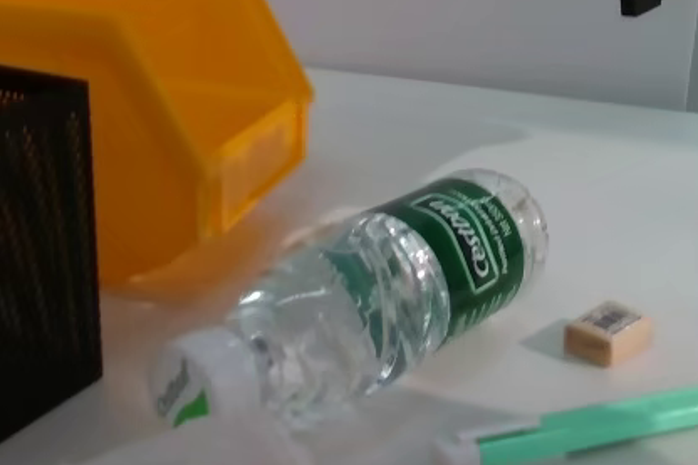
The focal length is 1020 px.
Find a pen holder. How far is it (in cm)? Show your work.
Pixel: (19, 217)
Edges: (22, 73), (22, 427)
Span in the image = 427 - 73 = 354 px
Real span ≈ 11.4 cm
Distance from the camera = focal length * real span / span in the image = 1020 * 11.4 / 354 = 32.8 cm
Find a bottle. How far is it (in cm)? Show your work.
Pixel: (351, 309)
Edges: (313, 243), (387, 384)
Span in the image = sqrt((387 - 313)^2 + (384 - 243)^2) = 159 px
Real span ≈ 5.6 cm
Distance from the camera = focal length * real span / span in the image = 1020 * 5.6 / 159 = 35.9 cm
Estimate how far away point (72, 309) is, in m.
0.34
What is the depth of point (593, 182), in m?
0.62
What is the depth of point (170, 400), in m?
0.30
